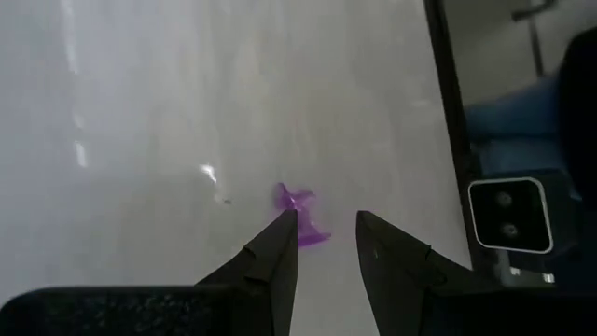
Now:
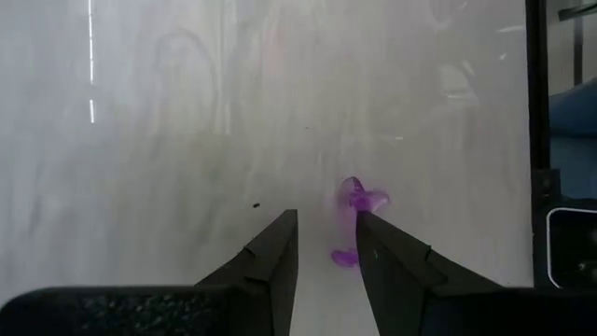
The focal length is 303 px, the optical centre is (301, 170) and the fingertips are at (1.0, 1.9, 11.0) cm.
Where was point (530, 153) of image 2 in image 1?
[451, 146]
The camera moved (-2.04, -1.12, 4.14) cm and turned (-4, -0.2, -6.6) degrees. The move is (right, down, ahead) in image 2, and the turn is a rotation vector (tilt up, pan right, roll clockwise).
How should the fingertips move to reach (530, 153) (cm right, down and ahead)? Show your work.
Match in image 1: (451, 146)
Lens distortion: small
With the camera's turn undone = (451, 146) rotated by (4, 0.2, 6.6) degrees = (456, 142)
Shift in x = 456 - 530 = -74 px
Pixels from centre = 456 - 301 = 155 px
Depth = (focal length * move right - pixels from centre * move ahead) / shift = (303 * (-2.04) - 155 * 4.14) / (-74) = (-618.12 - 641.7) / (-74) = -1259.82 / (-74) = 17.0 cm
Right of the camera ≈ 13.0 cm
Down from the camera ≈ -1.0 cm
From the fingertips = (right, down, depth) - fingertips = (13.0, -1.0, 17.0) - (1.0, 1.9, 11.0) = (12.0, -2.9, 6.0) cm
Between the fingers? no
